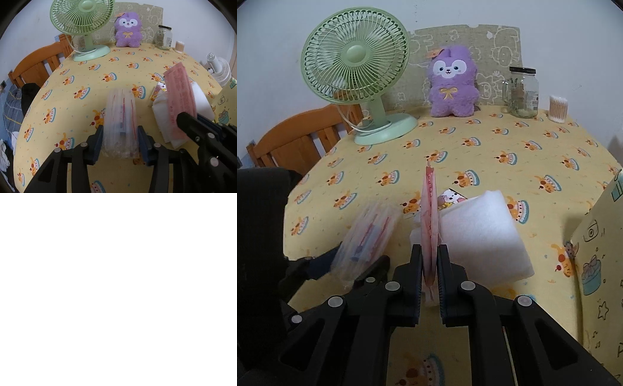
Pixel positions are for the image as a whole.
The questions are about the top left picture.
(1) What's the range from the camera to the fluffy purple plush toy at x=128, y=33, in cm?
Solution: 33.7 cm
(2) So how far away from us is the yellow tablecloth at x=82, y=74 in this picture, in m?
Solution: 0.236 m
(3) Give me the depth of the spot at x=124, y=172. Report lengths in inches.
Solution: 3.5 in
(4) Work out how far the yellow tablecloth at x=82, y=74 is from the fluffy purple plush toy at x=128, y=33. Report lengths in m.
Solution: 0.304 m
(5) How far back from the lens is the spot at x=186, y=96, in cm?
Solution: 7.9 cm
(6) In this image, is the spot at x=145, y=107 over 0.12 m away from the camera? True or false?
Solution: true
